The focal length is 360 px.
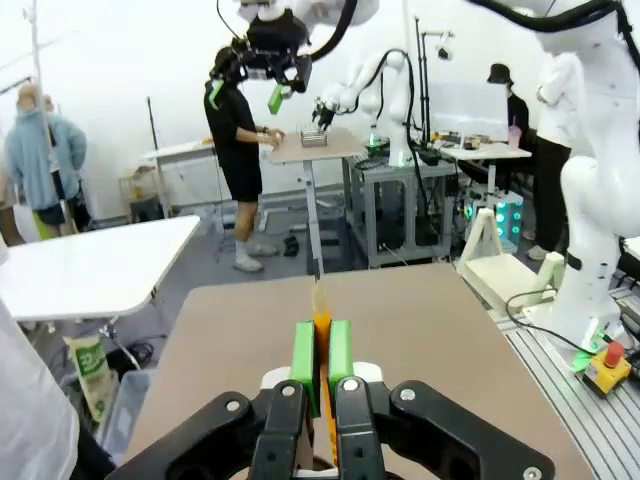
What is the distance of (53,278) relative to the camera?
0.903 meters

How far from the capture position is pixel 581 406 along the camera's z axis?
1.698 feet

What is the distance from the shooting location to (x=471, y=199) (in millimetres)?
2607

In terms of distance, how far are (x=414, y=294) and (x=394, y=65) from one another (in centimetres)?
177.9

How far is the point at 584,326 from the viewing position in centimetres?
62.2

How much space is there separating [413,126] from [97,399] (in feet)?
9.197

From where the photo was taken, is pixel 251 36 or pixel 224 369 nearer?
pixel 251 36

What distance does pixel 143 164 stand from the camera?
3717 millimetres

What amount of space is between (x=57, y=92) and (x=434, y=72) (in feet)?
13.895

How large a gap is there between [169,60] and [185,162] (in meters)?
1.154

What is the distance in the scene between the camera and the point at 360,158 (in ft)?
8.490

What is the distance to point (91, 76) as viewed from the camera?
10.506 feet

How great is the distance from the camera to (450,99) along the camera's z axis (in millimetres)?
2389

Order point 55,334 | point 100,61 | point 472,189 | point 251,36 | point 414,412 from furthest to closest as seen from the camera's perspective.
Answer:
point 100,61
point 472,189
point 55,334
point 251,36
point 414,412

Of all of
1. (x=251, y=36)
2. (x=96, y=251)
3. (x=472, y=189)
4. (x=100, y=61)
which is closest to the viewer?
(x=251, y=36)

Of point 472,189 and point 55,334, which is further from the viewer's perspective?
point 472,189

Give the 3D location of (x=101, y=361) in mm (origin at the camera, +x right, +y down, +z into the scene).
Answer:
(-1031, 537, 1429)

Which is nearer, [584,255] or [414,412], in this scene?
[414,412]

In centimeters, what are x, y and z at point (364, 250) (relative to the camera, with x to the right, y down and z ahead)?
(30.8, 2.6, 257.5)

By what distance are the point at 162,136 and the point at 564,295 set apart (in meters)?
3.964

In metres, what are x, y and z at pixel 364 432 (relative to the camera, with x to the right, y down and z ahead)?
(0.011, 0.048, 0.086)

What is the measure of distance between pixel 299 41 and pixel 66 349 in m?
2.421

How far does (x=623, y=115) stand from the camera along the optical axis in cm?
43.5
